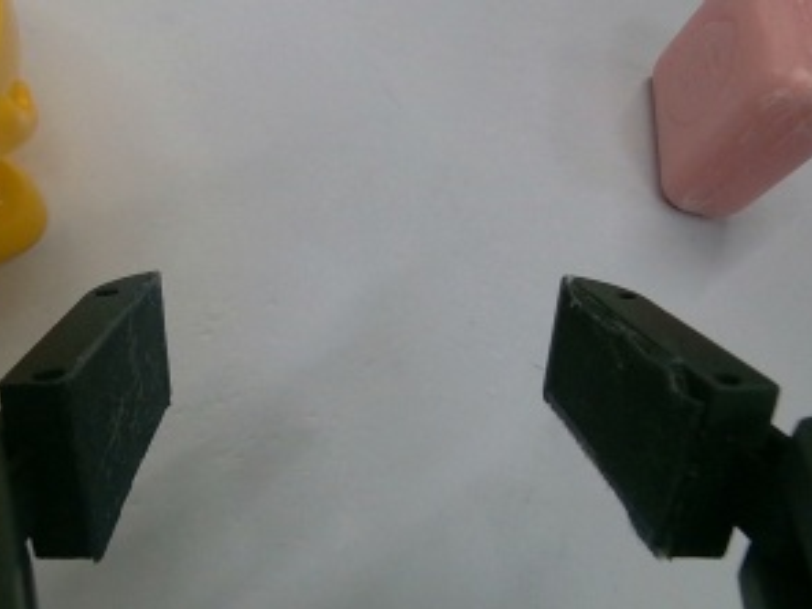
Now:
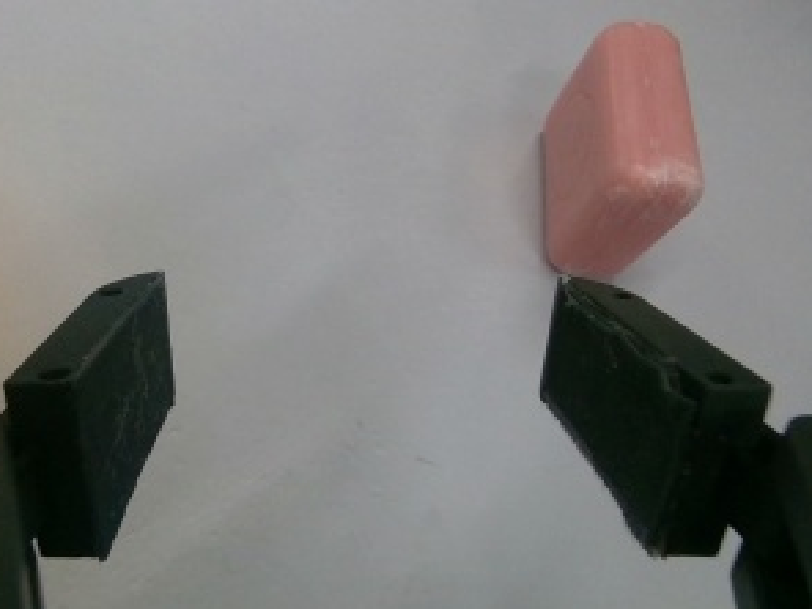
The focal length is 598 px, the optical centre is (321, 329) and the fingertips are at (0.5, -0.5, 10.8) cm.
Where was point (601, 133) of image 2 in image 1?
[748, 47]
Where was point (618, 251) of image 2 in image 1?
[754, 176]
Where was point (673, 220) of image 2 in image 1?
out of view
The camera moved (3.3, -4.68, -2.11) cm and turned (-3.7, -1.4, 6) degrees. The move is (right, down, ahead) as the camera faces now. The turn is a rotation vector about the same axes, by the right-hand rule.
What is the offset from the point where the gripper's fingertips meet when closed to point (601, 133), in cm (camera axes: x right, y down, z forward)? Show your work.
Match in image 1: (748, 47)
Lens distortion: small
With the camera's turn undone = (748, 47) rotated by (3.7, 1.4, -6) degrees = (751, -54)
Disparity in y = -54 − 133 = -187 px
Pixels from centre = -54 − 329 = -383 px
Depth = (focal length × move down − pixels from centre × move ahead) / disparity = (598 × (-4.68) − (-383) × (-2.11)) / (-187) = (-2798.64 − 808.13) / (-187) = -3606.77 / (-187) = 19.3 cm
Right of the camera = (x − centre x) × depth / focal length = (601 − 321) × 19.3 / 598 = 9.0 cm
Down from the camera = (y − centre y) × depth / focal length = (133 − 329) × 19.3 / 598 = -6.3 cm
From the fingertips = (right, down, depth) − fingertips = (9.0, -6.3, 19.3) − (0.5, -0.5, 10.8) = (8.5, -5.8, 8.5) cm
Would the fingertips close on that exact spot? no
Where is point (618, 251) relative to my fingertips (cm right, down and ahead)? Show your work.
Match in image 1: (754, 176)
Lens distortion: small
With the camera's turn undone = (754, 176) rotated by (3.7, 1.4, -6) degrees = (765, 84)
Disparity in y = 84 − 251 = -167 px
Pixels from centre = 84 − 329 = -245 px
Depth = (focal length × move down − pixels from centre × move ahead) / disparity = (598 × (-4.68) − (-245) × (-2.11)) / (-167) = (-2798.64 − 516.95) / (-167) = -3315.59 / (-167) = 19.9 cm
Right of the camera = (x − centre x) × depth / focal length = (618 − 321) × 19.9 / 598 = 9.9 cm
Down from the camera = (y − centre y) × depth / focal length = (251 − 329) × 19.9 / 598 = -2.6 cm
From the fingertips = (right, down, depth) − fingertips = (9.9, -2.6, 19.9) − (0.5, -0.5, 10.8) = (9.4, -2.1, 9.1) cm
Would the fingertips close on that exact spot? no
